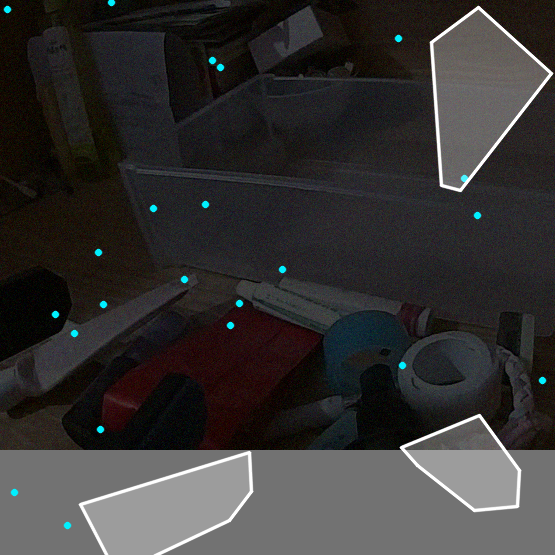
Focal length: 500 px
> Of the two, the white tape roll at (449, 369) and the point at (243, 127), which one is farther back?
the point at (243, 127)
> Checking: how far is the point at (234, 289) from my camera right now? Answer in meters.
roughly 0.302 metres
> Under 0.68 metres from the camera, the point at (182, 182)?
yep
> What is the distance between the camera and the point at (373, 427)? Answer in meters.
roughly 0.162 metres
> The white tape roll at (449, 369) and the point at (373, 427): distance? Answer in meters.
roughly 0.044 metres
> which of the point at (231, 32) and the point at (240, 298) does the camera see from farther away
the point at (231, 32)
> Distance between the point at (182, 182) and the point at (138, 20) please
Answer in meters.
roughly 0.273 metres
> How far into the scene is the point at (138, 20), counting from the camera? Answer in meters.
roughly 0.462 metres
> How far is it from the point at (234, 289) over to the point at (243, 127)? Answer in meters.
roughly 0.142 metres
